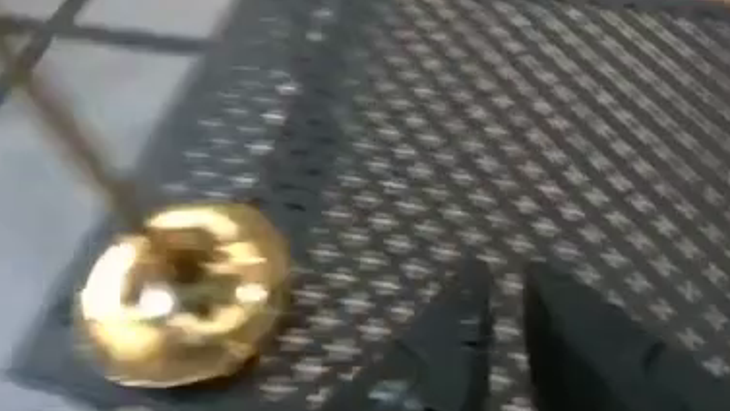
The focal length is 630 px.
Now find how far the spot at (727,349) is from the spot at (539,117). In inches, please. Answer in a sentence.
It's about 4.1 inches.
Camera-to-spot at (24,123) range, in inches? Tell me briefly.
Around 69.2 inches.
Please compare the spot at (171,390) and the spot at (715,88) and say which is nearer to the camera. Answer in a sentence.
The spot at (171,390) is the nearer one.
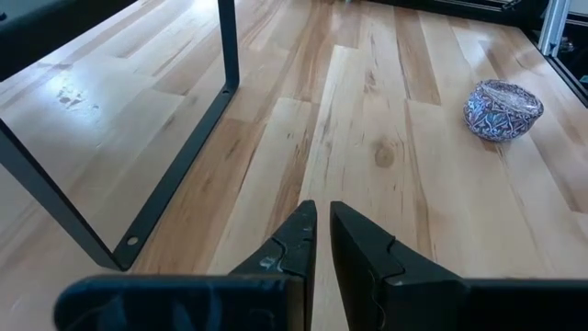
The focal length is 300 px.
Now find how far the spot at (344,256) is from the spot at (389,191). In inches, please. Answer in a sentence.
It's about 6.4 inches.
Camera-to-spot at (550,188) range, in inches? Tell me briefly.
Around 10.0 inches.
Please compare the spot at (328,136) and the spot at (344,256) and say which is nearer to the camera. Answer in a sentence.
The spot at (344,256) is the nearer one.
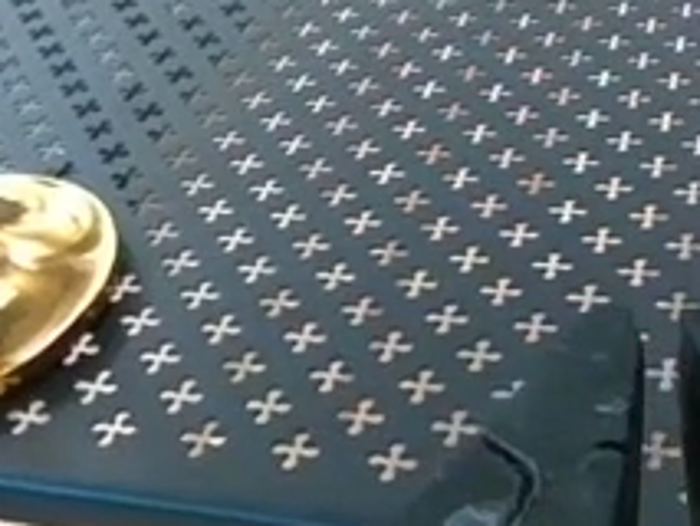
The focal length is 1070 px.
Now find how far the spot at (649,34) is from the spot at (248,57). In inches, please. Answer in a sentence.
It's about 3.8 inches.
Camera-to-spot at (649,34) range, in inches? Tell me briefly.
Around 9.5 inches.
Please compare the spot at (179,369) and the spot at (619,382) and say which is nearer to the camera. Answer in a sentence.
The spot at (619,382) is the nearer one.
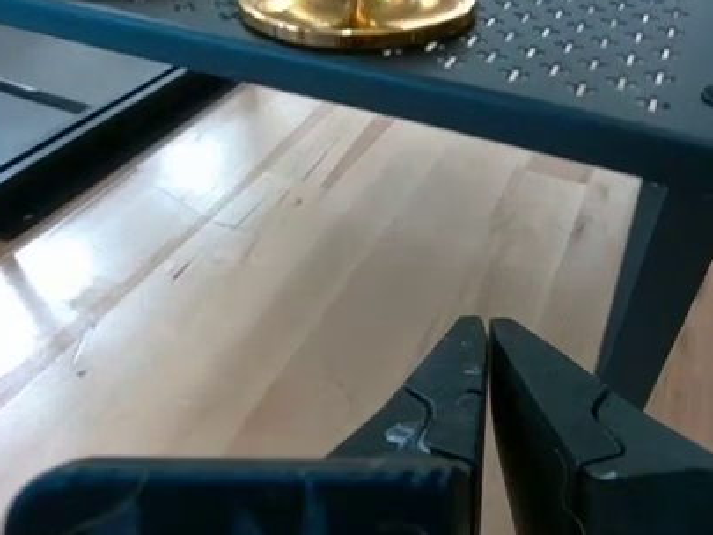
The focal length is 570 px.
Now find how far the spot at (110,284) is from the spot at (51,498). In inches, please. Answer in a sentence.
It's about 10.2 inches.
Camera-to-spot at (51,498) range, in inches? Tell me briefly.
Around 1.5 inches.
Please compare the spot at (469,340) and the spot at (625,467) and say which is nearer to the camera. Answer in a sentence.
The spot at (625,467) is the nearer one.
